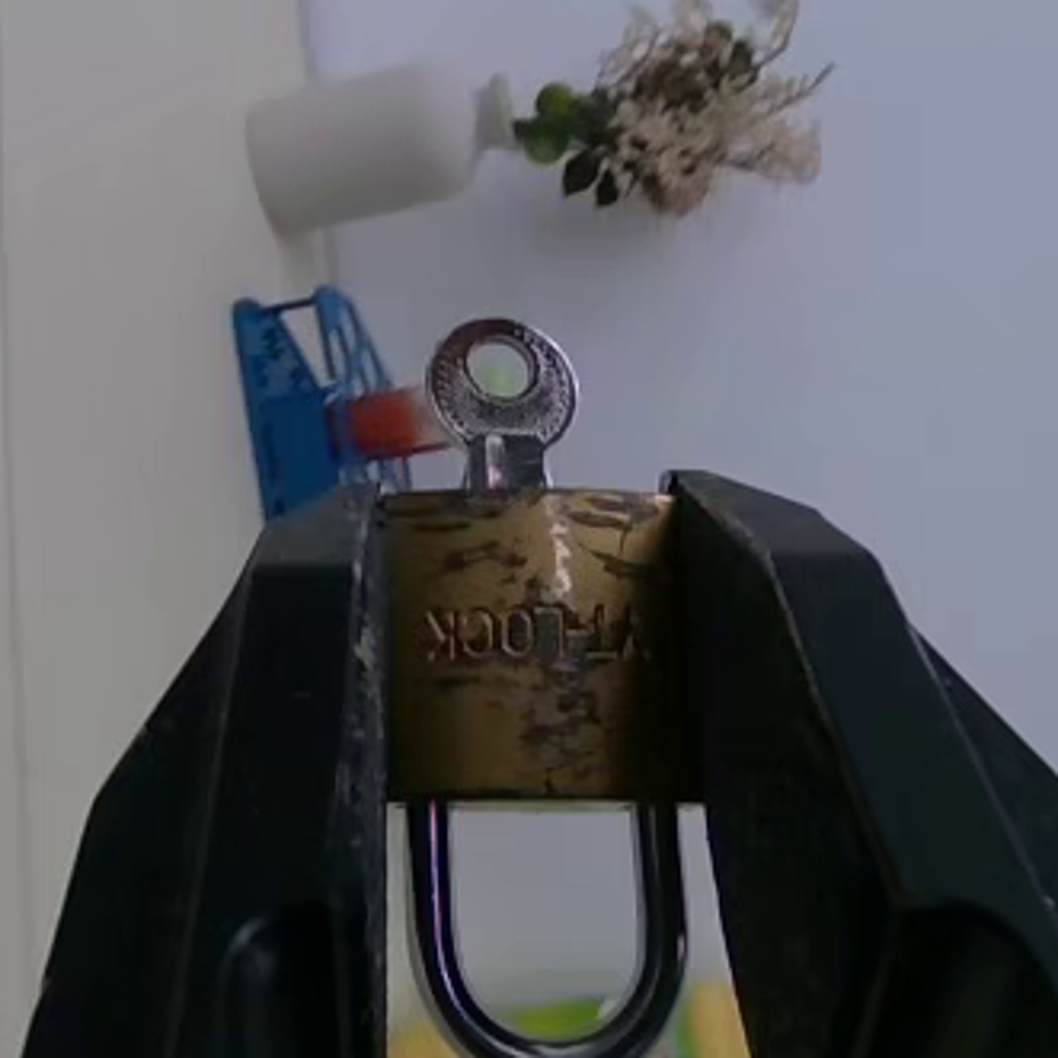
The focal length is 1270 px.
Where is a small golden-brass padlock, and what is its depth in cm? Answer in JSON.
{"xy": [535, 692], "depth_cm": 9.2}
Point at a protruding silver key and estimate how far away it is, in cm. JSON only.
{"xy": [500, 423], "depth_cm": 10.9}
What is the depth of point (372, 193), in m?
0.58
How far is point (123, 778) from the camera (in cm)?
7.0
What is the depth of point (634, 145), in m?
0.63
